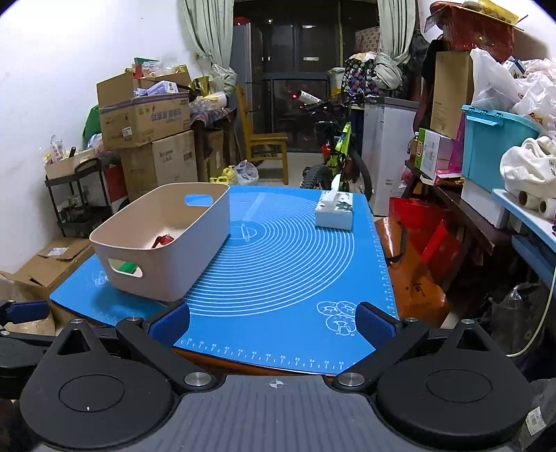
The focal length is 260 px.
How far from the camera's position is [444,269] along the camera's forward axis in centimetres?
88.0

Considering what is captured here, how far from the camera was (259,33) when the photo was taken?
7.755ft

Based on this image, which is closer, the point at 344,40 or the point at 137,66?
the point at 137,66

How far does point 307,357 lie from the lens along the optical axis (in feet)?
1.077

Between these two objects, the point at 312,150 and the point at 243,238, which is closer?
the point at 243,238

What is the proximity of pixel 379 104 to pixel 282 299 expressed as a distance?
158.8 cm

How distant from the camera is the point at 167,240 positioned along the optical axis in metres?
0.530

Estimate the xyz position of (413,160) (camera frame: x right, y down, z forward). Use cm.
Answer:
(77.6, -47.8, 127.2)

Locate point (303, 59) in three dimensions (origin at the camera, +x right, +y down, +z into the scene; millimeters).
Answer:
(356, -2375, 2717)

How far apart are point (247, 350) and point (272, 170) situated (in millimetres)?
2541

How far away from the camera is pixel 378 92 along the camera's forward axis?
1.813 metres

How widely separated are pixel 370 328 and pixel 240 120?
2352 millimetres

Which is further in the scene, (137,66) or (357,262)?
(137,66)

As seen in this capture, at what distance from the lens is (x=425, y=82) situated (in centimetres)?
101.6

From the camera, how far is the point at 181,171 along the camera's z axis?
54.06 inches

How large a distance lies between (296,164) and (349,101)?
1452mm

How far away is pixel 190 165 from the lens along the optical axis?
1453mm

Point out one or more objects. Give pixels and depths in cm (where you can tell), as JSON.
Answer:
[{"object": "tissue box", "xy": [334, 210], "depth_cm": 61.3}, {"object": "blue mat", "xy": [288, 264], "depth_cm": 51.3}, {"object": "bicycle", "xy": [339, 156], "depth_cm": 125.6}, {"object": "beige bin", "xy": [163, 243]}, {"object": "loaded side table", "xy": [476, 225], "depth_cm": 63.4}, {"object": "chair", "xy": [267, 138], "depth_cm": 216.4}]
